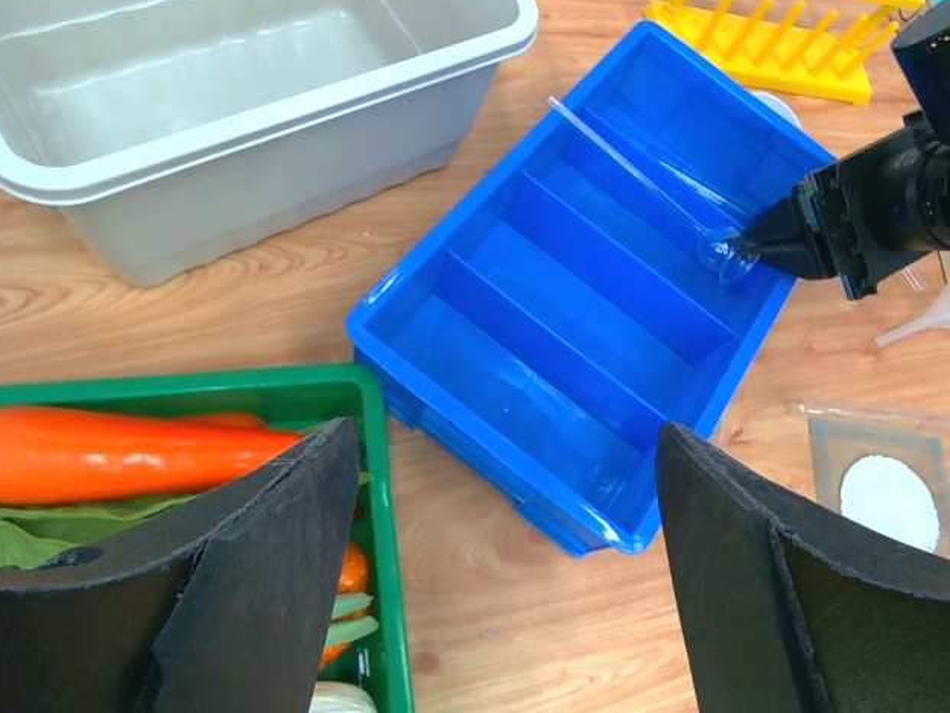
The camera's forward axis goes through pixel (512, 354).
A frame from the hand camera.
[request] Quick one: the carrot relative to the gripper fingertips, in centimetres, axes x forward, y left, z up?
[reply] 14.5, 19.2, -2.7
